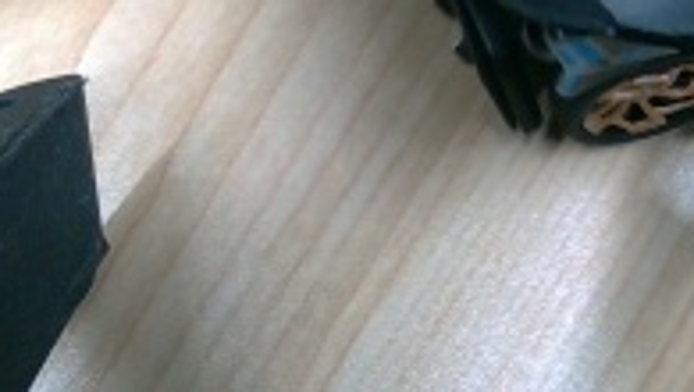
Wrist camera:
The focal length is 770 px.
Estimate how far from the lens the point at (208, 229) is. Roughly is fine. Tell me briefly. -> Close to 102 mm.
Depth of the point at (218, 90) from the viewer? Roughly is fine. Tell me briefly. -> It's 110 mm away.
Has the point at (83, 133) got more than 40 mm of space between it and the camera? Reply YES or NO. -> YES
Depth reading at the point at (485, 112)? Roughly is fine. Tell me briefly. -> About 108 mm from the camera.
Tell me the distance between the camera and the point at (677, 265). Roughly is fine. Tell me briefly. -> About 101 mm from the camera.
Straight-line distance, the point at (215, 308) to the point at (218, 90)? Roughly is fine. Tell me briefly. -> Close to 31 mm.
